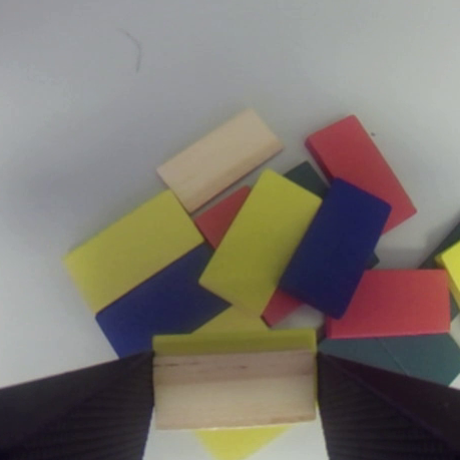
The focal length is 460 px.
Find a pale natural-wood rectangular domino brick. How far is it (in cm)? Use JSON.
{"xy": [207, 166], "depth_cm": 15.0}
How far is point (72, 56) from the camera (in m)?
0.16
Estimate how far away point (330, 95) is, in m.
0.16
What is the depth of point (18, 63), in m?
0.16
